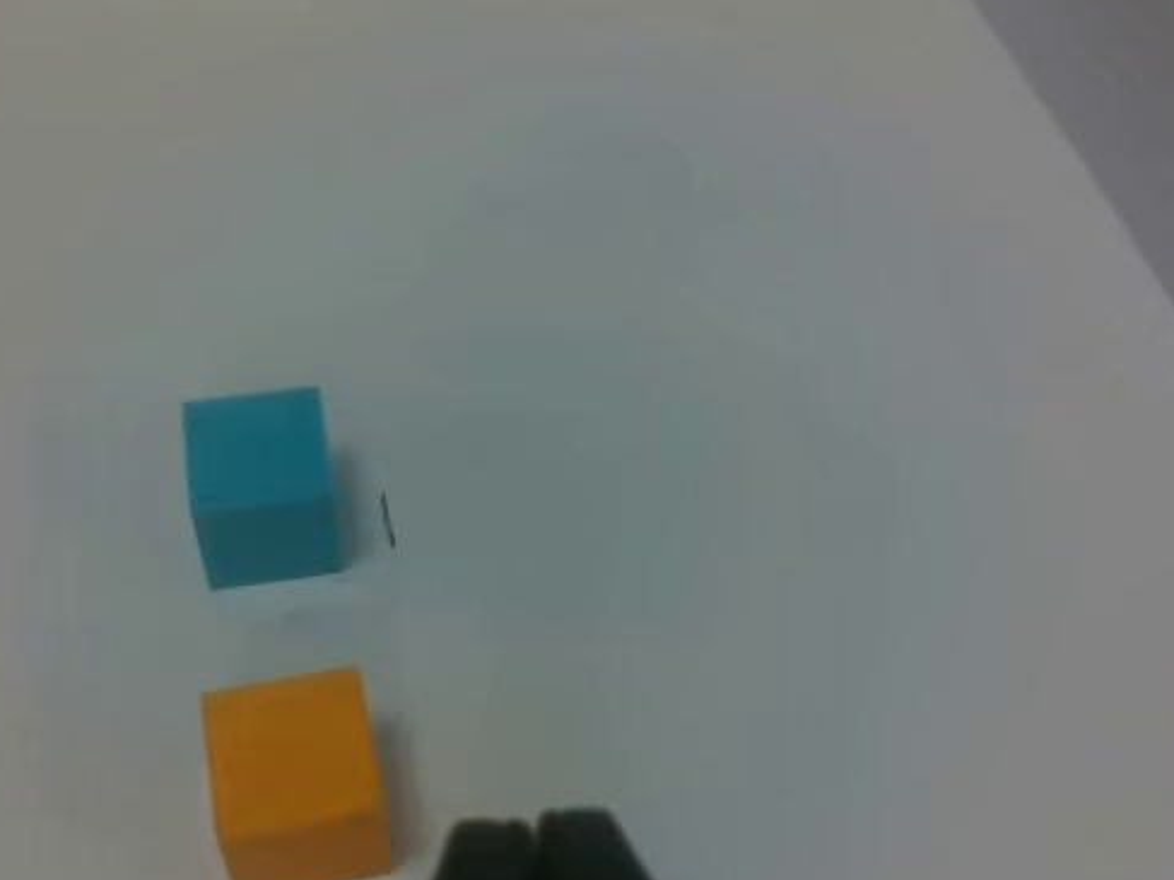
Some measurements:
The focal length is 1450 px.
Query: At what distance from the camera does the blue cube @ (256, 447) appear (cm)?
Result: 41.1
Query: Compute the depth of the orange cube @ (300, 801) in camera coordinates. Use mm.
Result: 347
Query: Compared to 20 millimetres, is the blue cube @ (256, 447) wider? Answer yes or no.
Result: Yes
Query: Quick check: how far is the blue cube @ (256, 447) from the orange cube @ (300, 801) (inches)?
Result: 4.4
